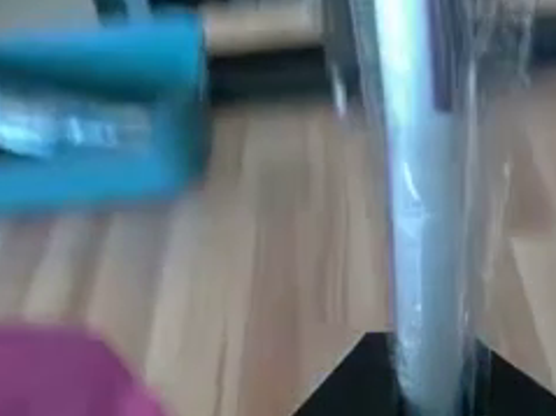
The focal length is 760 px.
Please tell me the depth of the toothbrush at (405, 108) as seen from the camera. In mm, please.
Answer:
83
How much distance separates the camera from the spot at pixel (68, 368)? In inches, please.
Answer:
17.0
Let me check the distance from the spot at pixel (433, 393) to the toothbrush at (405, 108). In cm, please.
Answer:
3.2
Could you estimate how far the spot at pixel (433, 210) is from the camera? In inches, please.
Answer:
3.2
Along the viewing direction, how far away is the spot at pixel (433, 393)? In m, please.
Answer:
0.084
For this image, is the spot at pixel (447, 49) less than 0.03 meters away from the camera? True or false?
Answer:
False
